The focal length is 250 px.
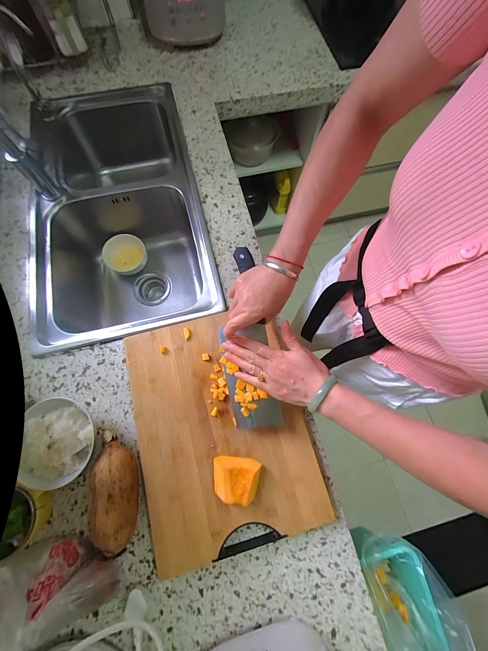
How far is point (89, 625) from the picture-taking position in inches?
14.97

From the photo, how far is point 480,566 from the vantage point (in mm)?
1059

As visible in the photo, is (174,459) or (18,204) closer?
(174,459)

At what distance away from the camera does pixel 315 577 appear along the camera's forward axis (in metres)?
0.40

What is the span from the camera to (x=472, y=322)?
0.20m

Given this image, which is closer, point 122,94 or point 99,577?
point 99,577

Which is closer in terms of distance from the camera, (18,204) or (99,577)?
(99,577)

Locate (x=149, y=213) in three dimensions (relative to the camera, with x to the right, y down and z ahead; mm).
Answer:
(-270, -319, 704)

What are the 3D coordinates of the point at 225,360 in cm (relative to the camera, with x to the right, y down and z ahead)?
(-3.1, 5.9, 41.8)

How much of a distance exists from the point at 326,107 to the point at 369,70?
2.697 feet

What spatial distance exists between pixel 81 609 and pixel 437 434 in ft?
1.73

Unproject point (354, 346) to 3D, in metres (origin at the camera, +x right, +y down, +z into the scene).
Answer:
(0.182, 0.034, 0.408)

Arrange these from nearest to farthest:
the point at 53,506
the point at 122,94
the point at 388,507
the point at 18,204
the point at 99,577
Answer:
the point at 99,577 → the point at 53,506 → the point at 18,204 → the point at 122,94 → the point at 388,507

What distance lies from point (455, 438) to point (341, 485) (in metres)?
1.05

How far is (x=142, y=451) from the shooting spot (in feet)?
1.41

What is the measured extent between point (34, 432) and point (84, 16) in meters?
1.13

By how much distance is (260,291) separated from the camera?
1.196ft

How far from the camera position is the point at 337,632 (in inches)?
15.01

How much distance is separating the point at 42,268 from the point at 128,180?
0.50 m

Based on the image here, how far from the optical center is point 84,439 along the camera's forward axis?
415 mm

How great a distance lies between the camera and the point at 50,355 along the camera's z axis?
0.49 m

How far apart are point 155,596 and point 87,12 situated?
4.603 feet

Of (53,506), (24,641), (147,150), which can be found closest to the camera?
(24,641)
